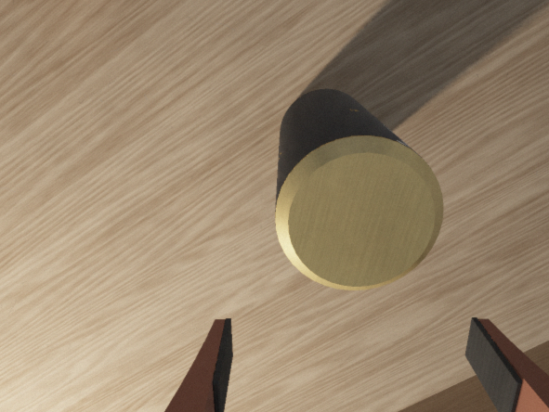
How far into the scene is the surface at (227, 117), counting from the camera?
Close to 25.2 cm.

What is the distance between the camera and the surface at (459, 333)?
Approximately 30.6 cm.

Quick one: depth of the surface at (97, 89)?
Maybe 24.8 cm.

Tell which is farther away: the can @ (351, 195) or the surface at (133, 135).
The surface at (133, 135) lies farther out.

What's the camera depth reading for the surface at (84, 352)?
31.9 cm from the camera.

